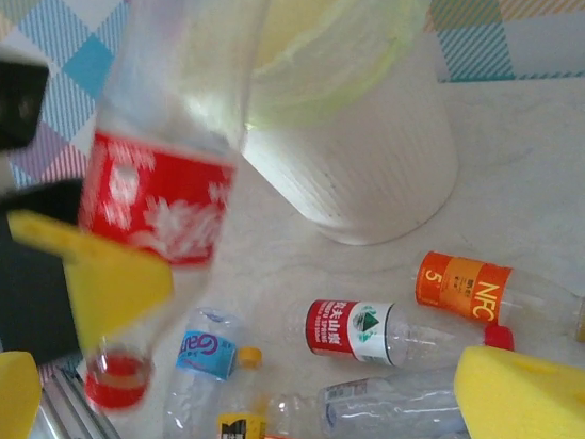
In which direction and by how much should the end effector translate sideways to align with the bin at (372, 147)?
From here, 12.8 cm to the right.
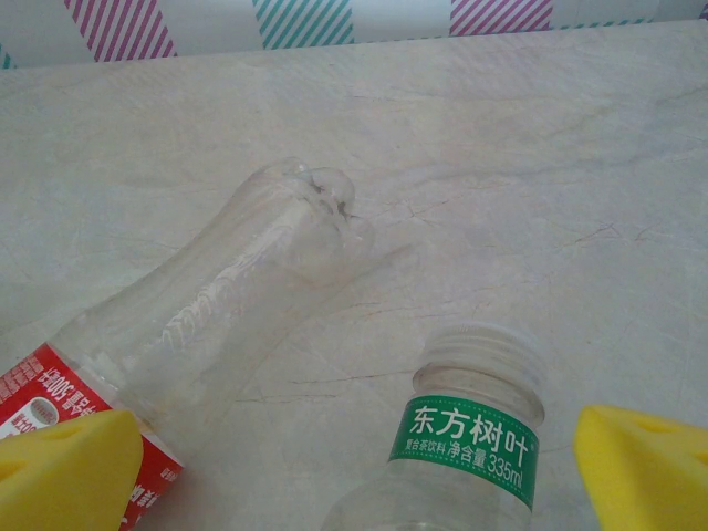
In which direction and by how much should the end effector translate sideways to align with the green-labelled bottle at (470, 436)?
From here, 3.0 cm to the right.
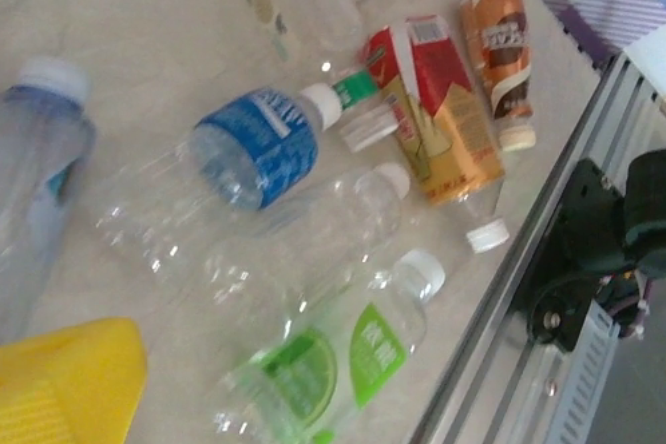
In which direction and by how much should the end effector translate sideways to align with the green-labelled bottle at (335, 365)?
From here, 3.6 cm to the left.
